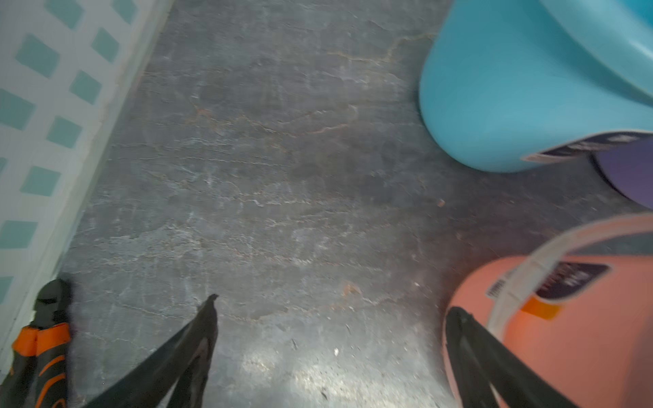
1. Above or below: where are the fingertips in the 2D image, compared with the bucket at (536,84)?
Below.
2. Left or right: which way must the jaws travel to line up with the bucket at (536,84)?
Right.
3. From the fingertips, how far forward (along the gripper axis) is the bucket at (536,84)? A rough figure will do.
10 centimeters.
